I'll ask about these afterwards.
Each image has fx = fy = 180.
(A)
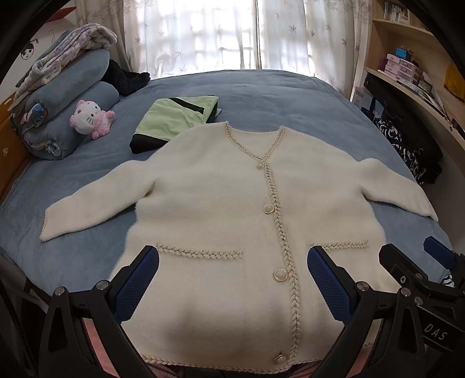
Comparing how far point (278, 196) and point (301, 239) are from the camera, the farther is point (278, 196).
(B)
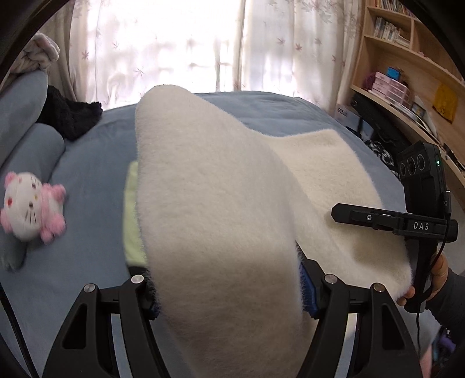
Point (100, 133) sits 55.3 cm from the camera.
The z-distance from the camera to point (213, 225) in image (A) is 32.5 cm.
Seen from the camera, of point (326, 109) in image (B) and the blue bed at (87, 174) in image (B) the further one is point (326, 109) in image (B).
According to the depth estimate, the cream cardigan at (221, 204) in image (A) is 35.9 cm from the camera.
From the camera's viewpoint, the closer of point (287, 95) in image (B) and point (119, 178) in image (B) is point (119, 178) in image (B).
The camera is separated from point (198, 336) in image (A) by 19.1 cm.
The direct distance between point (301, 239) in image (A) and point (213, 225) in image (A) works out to 16.1 cm.
